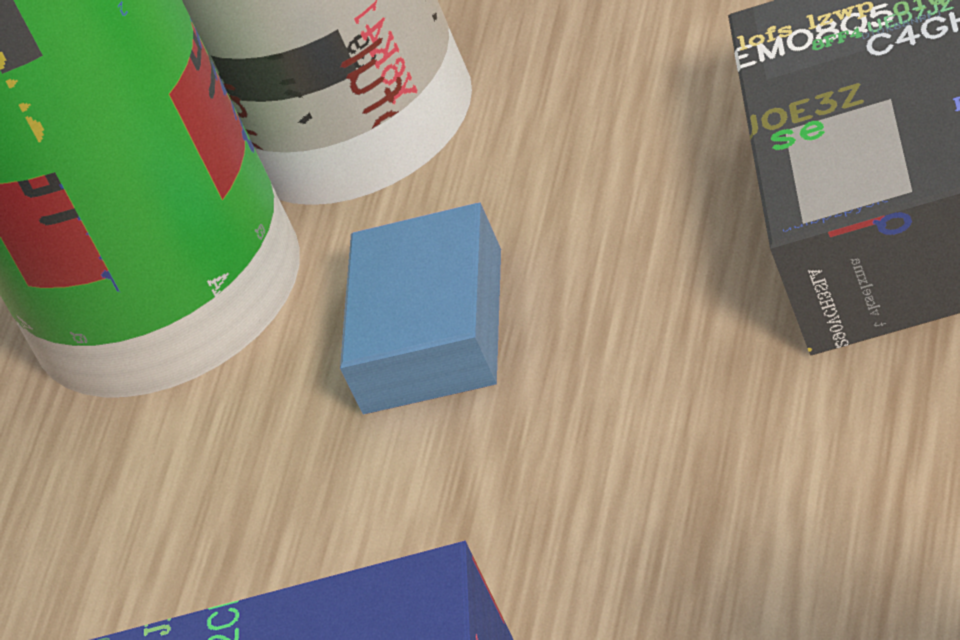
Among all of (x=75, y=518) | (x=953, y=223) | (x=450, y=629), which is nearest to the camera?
(x=450, y=629)

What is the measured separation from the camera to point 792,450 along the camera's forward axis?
0.658 m

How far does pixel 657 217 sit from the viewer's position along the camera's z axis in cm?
71.7

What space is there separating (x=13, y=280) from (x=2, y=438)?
0.037 meters

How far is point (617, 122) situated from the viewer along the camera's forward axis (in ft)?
2.439

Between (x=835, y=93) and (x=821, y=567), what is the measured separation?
0.319 ft

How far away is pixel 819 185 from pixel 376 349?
0.305 ft

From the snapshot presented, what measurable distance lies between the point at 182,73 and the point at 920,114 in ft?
0.470

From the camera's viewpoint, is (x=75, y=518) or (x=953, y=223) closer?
(x=953, y=223)

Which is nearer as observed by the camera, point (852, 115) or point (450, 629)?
point (450, 629)

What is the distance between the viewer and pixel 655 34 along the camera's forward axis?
29.94 inches

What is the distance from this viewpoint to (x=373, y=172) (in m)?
0.750

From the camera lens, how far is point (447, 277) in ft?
2.304

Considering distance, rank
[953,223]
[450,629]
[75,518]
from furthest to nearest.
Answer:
[75,518], [953,223], [450,629]

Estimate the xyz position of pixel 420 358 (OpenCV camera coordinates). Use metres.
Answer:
(-0.011, 0.007, 0.692)

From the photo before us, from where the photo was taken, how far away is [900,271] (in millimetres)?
661

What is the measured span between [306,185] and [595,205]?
0.214 feet

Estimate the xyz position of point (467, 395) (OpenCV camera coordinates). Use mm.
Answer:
(-2, 15, 698)

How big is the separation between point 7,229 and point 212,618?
0.171m

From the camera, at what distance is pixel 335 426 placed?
2.310 feet

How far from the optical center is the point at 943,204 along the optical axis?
0.651 m

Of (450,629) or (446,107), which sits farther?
(446,107)

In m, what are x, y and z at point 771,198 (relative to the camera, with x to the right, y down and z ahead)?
(0.053, -0.022, 0.664)
